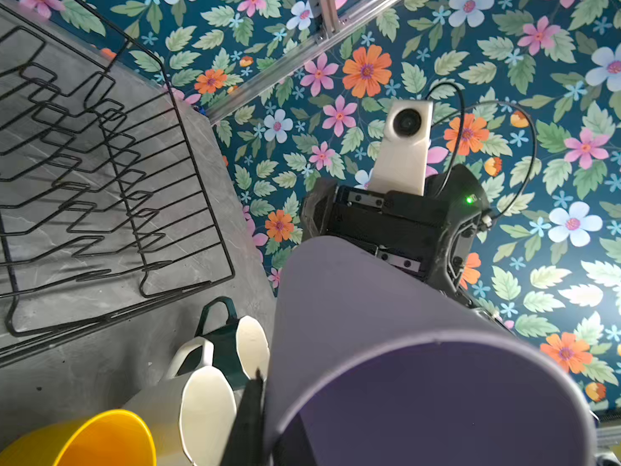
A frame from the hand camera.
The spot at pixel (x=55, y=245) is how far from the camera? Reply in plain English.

It's 0.269 m away.

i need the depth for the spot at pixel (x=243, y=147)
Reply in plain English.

It's about 0.827 m away.

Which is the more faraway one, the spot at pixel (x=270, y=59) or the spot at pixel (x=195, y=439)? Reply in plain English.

It's the spot at pixel (x=270, y=59).

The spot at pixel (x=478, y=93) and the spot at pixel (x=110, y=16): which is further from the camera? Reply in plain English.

Farther: the spot at pixel (x=478, y=93)

